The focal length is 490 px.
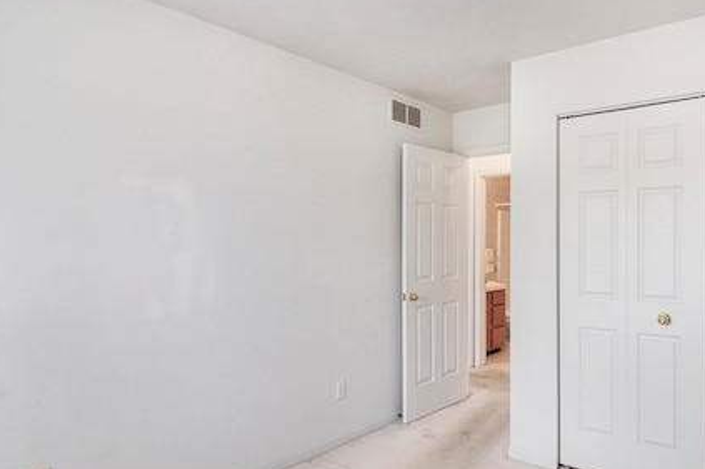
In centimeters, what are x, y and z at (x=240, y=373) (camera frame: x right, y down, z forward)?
(-61, 78, 283)

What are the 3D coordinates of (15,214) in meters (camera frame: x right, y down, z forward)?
(-1.31, -0.07, 2.16)

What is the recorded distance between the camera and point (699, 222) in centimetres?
234

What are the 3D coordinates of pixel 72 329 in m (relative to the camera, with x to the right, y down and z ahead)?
(-1.18, 0.41, 2.27)

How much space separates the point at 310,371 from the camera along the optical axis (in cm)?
316

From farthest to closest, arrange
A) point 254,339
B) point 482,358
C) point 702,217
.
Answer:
point 482,358
point 254,339
point 702,217

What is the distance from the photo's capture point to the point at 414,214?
3693 mm

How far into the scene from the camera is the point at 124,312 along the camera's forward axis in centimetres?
242

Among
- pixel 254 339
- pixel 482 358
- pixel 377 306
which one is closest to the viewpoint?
pixel 254 339

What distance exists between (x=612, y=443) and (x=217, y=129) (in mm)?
2795

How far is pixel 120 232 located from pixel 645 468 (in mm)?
2942

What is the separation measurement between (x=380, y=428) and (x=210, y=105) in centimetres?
243

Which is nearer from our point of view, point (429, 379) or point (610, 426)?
point (610, 426)

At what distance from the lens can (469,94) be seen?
379 cm

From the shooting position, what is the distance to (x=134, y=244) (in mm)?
2469

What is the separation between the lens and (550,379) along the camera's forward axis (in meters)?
2.82

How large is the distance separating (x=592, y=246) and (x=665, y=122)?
76 centimetres

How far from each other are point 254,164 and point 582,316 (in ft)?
6.88

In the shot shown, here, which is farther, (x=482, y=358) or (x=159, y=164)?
(x=482, y=358)

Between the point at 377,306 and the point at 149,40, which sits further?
the point at 377,306

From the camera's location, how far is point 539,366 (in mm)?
2879

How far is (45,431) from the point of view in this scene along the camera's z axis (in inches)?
86.1

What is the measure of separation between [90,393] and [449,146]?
323cm
